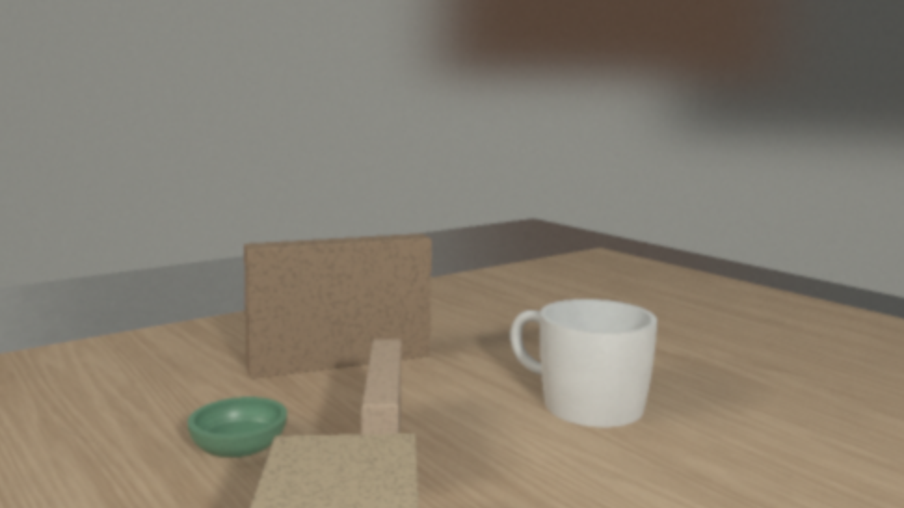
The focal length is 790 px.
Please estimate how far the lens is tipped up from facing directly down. 77°.
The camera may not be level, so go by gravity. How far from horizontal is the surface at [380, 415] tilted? 88°.
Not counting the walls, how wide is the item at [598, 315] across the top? 0.086m.
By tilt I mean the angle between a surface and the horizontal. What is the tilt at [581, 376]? 85°.
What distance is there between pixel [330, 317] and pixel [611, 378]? 0.265m.
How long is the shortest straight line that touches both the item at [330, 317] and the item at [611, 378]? 0.094m.
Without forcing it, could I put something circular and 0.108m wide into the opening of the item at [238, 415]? No.
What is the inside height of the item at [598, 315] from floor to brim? 0.076m.
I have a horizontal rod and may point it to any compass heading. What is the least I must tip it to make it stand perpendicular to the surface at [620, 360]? 3°.
